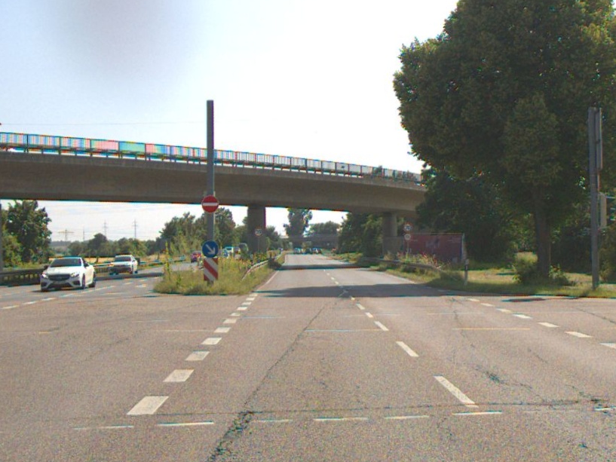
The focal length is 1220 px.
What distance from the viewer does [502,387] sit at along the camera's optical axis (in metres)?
13.7

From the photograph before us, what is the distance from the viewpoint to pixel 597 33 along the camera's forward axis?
49.5 m

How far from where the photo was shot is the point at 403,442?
9844 millimetres

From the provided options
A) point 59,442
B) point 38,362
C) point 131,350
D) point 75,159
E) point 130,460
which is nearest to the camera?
point 130,460

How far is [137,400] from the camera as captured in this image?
12460 millimetres

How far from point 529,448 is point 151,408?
3.95 m

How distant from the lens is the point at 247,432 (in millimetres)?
10313

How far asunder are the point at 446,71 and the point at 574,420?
4208cm

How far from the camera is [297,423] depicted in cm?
1085

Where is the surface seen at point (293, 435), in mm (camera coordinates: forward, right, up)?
(10086, -121, -1619)

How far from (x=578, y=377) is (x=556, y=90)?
37.8 m

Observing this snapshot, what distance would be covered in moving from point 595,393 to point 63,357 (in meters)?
8.13

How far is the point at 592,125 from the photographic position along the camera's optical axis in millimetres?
42580

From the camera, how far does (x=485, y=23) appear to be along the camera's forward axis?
51.0 m

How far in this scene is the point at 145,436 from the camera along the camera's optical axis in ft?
33.0

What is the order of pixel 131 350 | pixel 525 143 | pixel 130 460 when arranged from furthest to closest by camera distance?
pixel 525 143 → pixel 131 350 → pixel 130 460

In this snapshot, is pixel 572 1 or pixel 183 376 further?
pixel 572 1

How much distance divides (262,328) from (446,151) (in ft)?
97.4

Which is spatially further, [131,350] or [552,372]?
[131,350]

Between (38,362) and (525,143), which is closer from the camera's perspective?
(38,362)

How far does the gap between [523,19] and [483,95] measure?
3397 millimetres

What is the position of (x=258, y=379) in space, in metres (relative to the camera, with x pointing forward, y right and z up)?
(14.60, -0.60, -1.70)

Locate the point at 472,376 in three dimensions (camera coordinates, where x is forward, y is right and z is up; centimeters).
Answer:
(1495, 203, -171)
